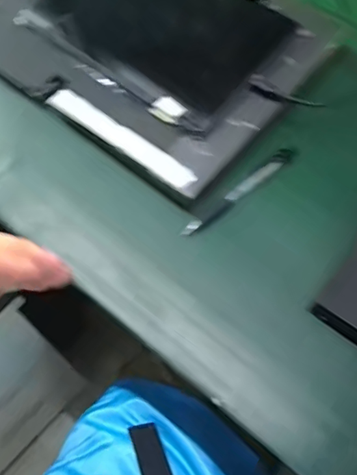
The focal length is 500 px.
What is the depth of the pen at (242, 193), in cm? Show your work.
Edge pixels: (186, 236), (293, 149)
Actual size across the view ≈ 13.2 cm
Size in pixels = √((293 − 186)² + (236 − 149)²) = 138 px
Distance = focal length × actual size / size in pixels = 500 × 13.2 / 138 = 47.8 cm
